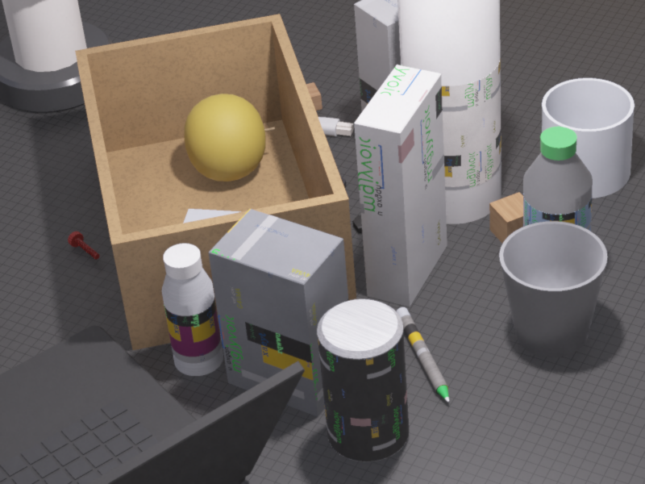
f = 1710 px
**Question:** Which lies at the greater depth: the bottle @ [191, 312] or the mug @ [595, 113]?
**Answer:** mug

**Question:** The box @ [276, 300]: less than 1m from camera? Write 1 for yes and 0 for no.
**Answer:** 0

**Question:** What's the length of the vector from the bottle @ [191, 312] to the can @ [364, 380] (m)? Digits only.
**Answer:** 0.18

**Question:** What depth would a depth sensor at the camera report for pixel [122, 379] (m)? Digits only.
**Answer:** 1.44

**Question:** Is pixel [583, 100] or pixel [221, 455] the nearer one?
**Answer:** pixel [221, 455]

